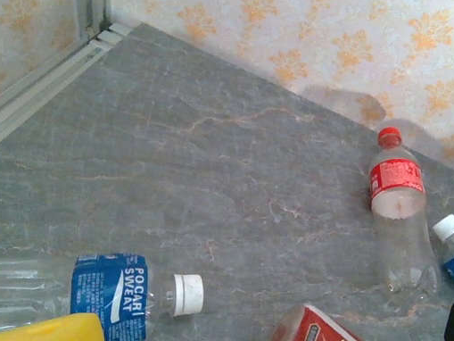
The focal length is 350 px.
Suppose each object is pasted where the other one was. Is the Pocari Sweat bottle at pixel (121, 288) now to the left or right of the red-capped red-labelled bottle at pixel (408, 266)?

right

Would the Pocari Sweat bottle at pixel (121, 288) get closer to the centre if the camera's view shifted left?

yes

